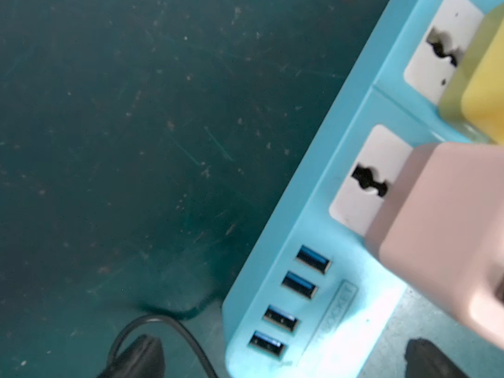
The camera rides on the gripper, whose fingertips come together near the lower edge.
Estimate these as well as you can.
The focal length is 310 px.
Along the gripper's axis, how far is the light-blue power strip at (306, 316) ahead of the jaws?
1.1cm.

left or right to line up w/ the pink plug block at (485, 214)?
Right.

